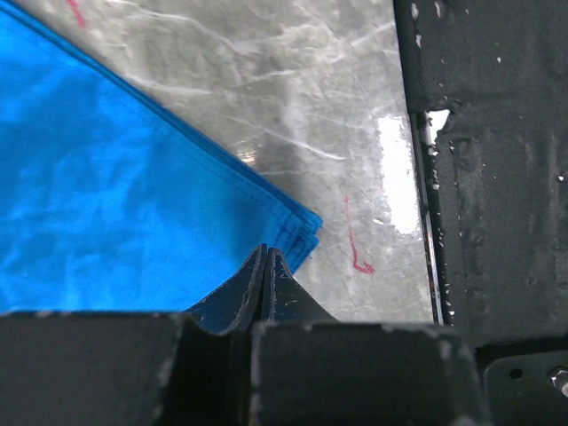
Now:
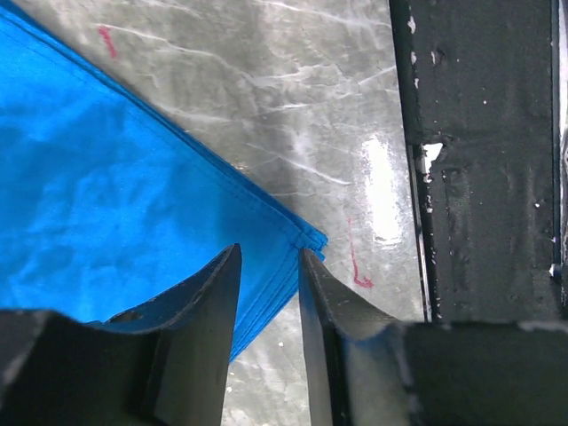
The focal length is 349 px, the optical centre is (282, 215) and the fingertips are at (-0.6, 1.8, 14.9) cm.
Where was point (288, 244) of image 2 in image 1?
[278, 227]
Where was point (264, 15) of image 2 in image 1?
out of view
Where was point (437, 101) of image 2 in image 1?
[442, 61]
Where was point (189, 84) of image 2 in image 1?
[165, 53]
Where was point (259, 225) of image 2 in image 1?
[247, 207]
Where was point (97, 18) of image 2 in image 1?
out of view
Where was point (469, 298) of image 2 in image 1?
[482, 284]
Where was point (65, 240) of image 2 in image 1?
[46, 228]
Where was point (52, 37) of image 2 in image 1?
[13, 5]
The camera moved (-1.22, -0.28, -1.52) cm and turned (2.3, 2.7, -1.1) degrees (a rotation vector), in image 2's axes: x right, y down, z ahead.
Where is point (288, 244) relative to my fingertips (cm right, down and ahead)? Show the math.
Match in image 1: (278, 227)
Lens distortion: small
Corrected for the turn = (278, 227) rotated by (-2.3, -2.7, 1.1) degrees = (261, 241)
Disparity in x = 261 - 288 = -27 px
Pixels from centre = 261 - 282 = -21 px
Depth = (focal length × move right - pixels from centre × move ahead) / disparity = (349 × (-1.22) - (-21) × (-1.52)) / (-27) = (-425.78 - 31.92) / (-27) = -457.7 / (-27) = 17.0 cm
Right of the camera = (x - centre x) × depth / focal length = (288 - 282) × 17.0 / 349 = 0.3 cm
Down from the camera = (y - centre y) × depth / focal length = (244 - 215) × 17.0 / 349 = 1.4 cm
Offset = (right, down, depth) - fingertips = (0.3, 1.4, 17.0) - (-0.6, 1.8, 14.9) = (0.9, -0.4, 2.1) cm
Is that point where the fingertips would close? no
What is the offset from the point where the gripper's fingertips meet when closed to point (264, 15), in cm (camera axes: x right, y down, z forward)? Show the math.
Match in image 1: out of view, so can't triangulate
Depth ≈ 15.6 cm
Right of the camera = (x - centre x) × depth / focal length = (264 - 282) × 15.6 / 349 = -0.8 cm
Down from the camera = (y - centre y) × depth / focal length = (15 - 215) × 15.6 / 349 = -8.9 cm
Offset = (right, down, depth) - fingertips = (-0.8, -8.9, 15.6) - (-0.6, 1.8, 14.9) = (-0.2, -10.7, 0.7) cm
Is that point where the fingertips would close? no
